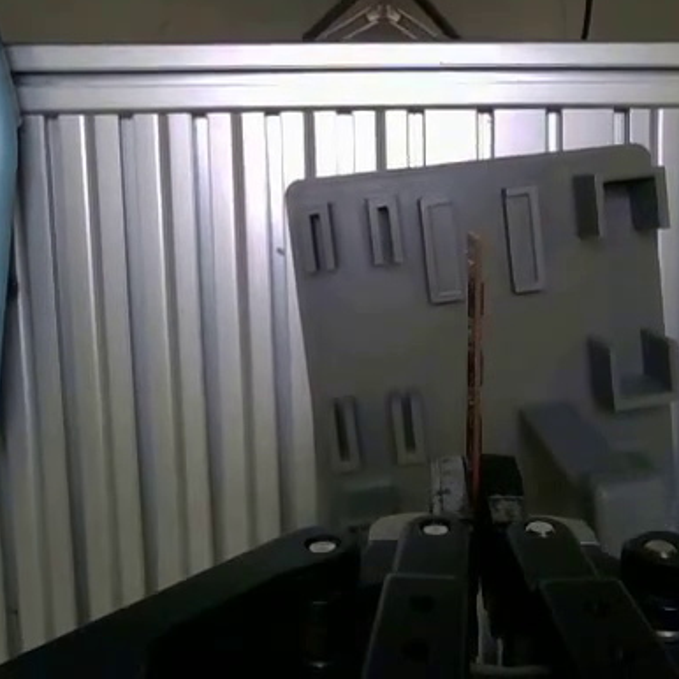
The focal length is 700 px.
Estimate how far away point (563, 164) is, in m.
0.387
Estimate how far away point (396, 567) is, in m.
0.105
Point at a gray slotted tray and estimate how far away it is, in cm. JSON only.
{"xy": [553, 299], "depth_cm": 39.3}
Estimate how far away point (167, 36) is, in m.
1.138
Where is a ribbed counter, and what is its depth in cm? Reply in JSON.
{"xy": [150, 365], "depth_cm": 38.6}
